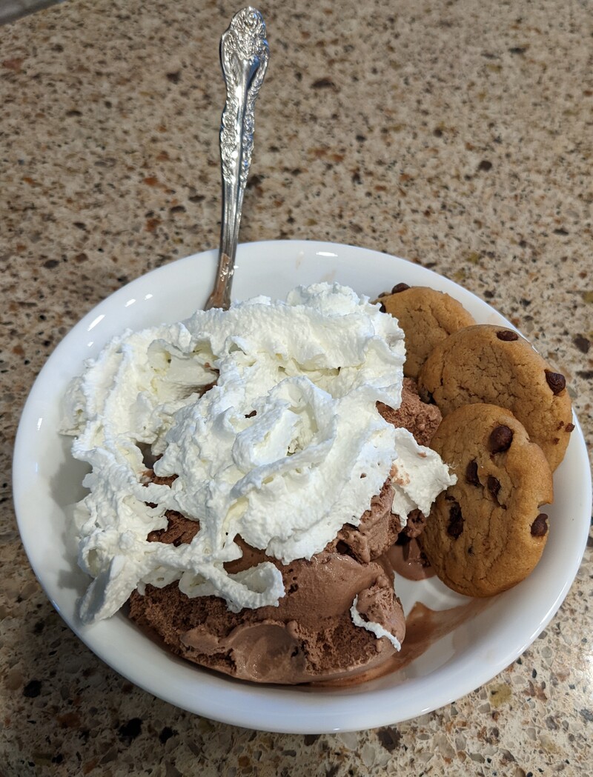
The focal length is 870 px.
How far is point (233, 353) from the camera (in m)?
0.264
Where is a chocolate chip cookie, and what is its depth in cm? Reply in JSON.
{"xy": [487, 502], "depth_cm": 25.4}
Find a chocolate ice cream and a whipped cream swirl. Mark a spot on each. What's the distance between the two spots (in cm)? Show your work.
Chocolate ice cream: at (305, 601), depth ≈ 23.5 cm
Whipped cream swirl: at (239, 442), depth ≈ 23.7 cm
Gap in the image plane ≈ 4.7 cm
Depth gap = 23.7 − 23.5 = 0.2 cm
Distance = √(gap in the image plane² + depth gap²) = √(4.7² + 0.2²) = 4.7 cm
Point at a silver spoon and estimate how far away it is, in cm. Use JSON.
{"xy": [237, 135], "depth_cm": 30.5}
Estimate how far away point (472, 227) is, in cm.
38.7
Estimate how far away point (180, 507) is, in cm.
24.2
